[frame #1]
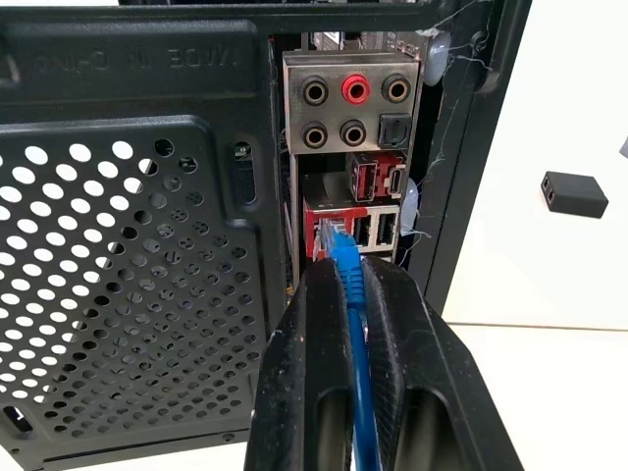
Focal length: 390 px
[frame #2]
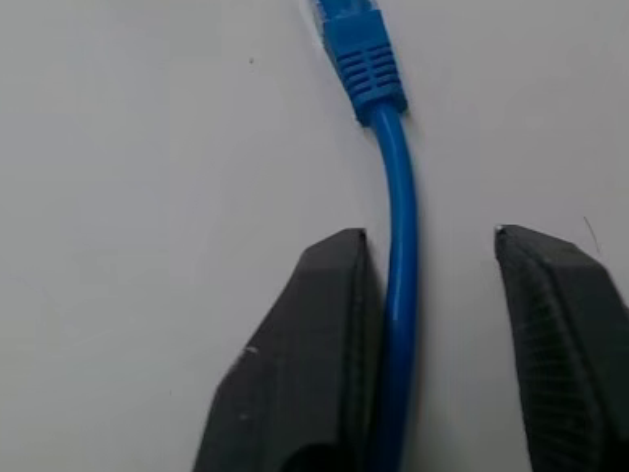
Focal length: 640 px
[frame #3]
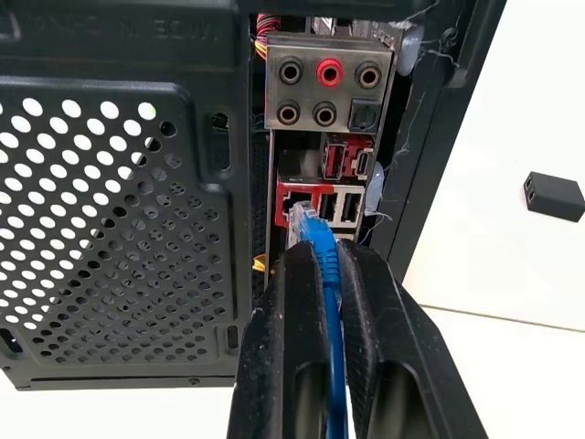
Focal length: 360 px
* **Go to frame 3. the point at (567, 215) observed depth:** 32 centimeters
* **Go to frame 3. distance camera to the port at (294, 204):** 13 centimeters
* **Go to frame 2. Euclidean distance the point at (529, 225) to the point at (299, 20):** 6 centimeters
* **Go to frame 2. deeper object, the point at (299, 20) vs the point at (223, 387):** the point at (299, 20)
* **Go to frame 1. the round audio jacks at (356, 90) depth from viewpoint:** 10 centimeters
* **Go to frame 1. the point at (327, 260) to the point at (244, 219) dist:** 4 centimeters
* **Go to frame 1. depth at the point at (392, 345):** 6 centimeters
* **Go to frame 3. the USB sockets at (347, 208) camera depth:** 13 centimeters
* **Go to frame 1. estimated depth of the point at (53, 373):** 14 centimeters
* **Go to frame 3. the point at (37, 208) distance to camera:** 12 centimeters
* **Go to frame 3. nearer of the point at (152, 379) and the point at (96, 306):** the point at (96, 306)
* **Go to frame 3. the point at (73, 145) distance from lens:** 11 centimeters
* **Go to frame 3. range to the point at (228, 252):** 14 centimeters
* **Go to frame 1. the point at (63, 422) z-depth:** 16 centimeters
